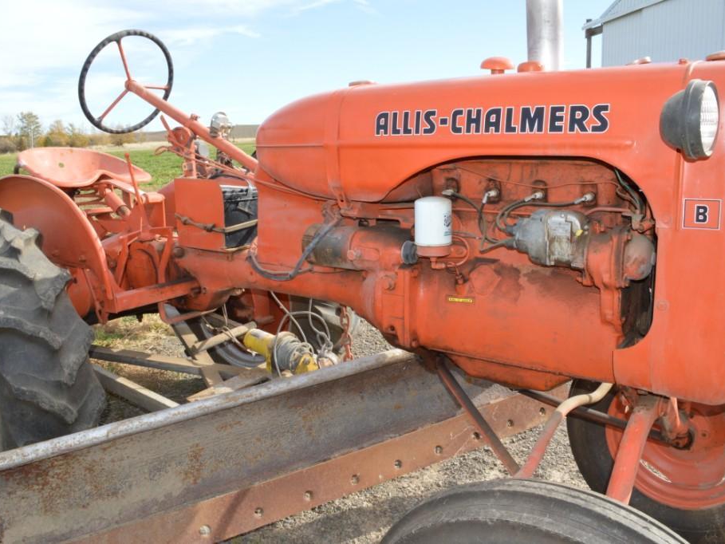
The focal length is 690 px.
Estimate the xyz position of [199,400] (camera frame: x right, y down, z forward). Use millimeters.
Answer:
(-513, 406, 2175)

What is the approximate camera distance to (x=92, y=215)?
13.0ft

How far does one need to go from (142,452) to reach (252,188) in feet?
5.23

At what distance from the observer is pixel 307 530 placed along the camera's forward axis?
274cm

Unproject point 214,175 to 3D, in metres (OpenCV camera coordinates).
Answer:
(-0.80, -0.52, 3.71)

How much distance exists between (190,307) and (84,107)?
4.28ft

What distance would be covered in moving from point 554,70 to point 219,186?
1657 millimetres

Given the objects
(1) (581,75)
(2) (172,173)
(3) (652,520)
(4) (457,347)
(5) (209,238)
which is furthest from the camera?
(2) (172,173)

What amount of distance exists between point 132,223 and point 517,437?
2.25m

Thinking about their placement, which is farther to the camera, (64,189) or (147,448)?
(64,189)

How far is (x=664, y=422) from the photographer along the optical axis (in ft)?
7.74

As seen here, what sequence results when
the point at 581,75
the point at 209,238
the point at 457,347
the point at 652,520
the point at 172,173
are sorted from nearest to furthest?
the point at 652,520, the point at 581,75, the point at 457,347, the point at 209,238, the point at 172,173

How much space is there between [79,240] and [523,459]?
2.31 meters

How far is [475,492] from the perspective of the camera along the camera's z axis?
1.65 m

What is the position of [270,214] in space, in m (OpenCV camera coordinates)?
(-0.37, -0.23, 2.75)

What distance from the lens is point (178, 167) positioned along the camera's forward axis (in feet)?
86.2

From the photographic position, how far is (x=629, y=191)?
1.81 metres

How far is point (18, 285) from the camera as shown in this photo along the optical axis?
256 cm

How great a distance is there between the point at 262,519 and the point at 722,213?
1.59 meters

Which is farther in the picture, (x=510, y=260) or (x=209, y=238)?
(x=209, y=238)

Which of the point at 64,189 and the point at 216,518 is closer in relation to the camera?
the point at 216,518

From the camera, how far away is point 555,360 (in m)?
2.03

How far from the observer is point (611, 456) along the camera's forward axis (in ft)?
8.99
